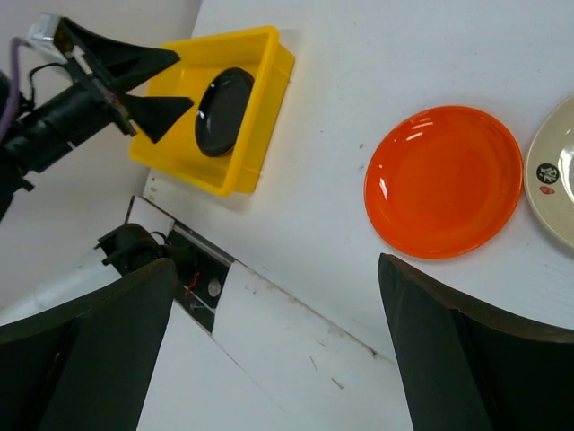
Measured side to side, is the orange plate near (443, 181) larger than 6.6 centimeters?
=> Yes
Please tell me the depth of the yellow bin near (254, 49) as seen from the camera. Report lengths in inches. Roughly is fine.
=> Approximately 21 inches
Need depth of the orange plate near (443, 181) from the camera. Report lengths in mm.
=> Approximately 345 millimeters
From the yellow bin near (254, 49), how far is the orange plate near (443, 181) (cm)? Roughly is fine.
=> Approximately 36 centimeters
